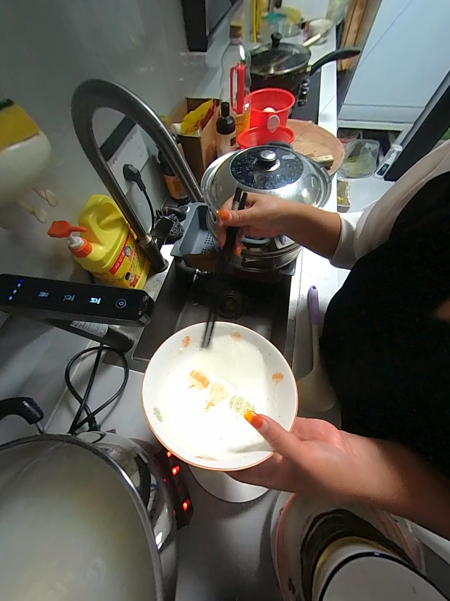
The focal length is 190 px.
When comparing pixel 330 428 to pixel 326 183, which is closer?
pixel 330 428

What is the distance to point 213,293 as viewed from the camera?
0.889m

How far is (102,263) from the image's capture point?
0.375 metres

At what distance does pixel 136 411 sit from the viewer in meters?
0.413

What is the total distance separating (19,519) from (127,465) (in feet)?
0.493

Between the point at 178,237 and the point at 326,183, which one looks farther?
the point at 178,237

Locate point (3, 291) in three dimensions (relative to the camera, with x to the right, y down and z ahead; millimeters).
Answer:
(-262, -11, 224)

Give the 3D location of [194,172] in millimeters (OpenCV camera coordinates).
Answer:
(-117, -490, 725)

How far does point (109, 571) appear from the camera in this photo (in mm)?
232

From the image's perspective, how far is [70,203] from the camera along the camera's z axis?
0.372 m

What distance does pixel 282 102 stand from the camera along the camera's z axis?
2.538ft

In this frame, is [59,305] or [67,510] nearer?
[59,305]

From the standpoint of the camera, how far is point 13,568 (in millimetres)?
236

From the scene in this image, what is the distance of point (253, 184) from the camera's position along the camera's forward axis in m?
0.393

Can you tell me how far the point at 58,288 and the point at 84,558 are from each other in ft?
1.114

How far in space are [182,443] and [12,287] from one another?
10.68 inches

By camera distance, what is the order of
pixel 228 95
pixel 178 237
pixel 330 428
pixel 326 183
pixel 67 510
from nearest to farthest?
pixel 330 428 < pixel 67 510 < pixel 326 183 < pixel 178 237 < pixel 228 95

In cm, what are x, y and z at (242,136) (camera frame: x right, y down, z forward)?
(6.3, -57.7, 66.6)

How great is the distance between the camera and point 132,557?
0.779 ft

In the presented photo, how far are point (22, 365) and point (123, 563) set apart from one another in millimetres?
385

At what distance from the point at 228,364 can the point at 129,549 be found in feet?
0.844

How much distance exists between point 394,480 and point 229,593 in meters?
0.342

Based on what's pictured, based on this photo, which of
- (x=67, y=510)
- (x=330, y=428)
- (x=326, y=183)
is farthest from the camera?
(x=326, y=183)
